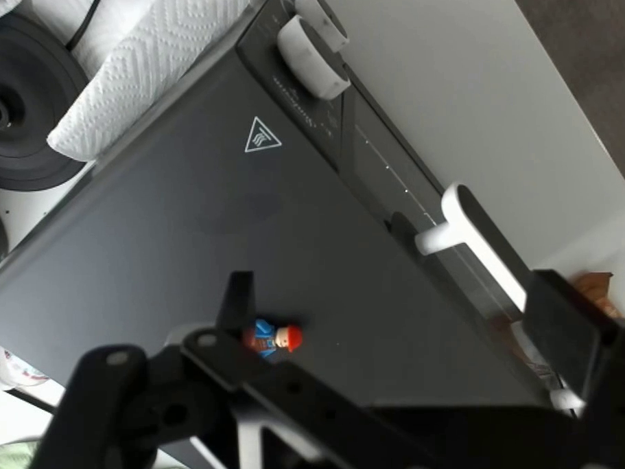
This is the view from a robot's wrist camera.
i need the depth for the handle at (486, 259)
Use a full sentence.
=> Along the camera's viewing axis, the handle at (486, 259) is 24.3 cm out.
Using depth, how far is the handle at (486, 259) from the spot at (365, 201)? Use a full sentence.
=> The estimated distance from the spot at (365, 201) to the handle at (486, 259) is 6.4 cm.
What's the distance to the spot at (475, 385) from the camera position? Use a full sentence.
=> Seen from the camera, the spot at (475, 385) lies at a depth of 29.4 cm.
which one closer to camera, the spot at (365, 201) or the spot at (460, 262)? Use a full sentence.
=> Out of the spot at (365, 201) and the spot at (460, 262), closest to the camera is the spot at (365, 201).
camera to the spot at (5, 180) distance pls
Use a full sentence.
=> Relative to the camera, the spot at (5, 180) sits at a depth of 41.2 cm.
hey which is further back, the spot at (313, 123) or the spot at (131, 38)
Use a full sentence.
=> Seen from the camera, of the spot at (313, 123) and the spot at (131, 38) the further one is the spot at (131, 38).
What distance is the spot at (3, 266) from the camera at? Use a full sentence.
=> The camera's distance to the spot at (3, 266) comes out to 25.4 cm.
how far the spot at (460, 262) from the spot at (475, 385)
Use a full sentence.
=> The 3D distance between the spot at (460, 262) and the spot at (475, 385) comes to 16.5 cm.
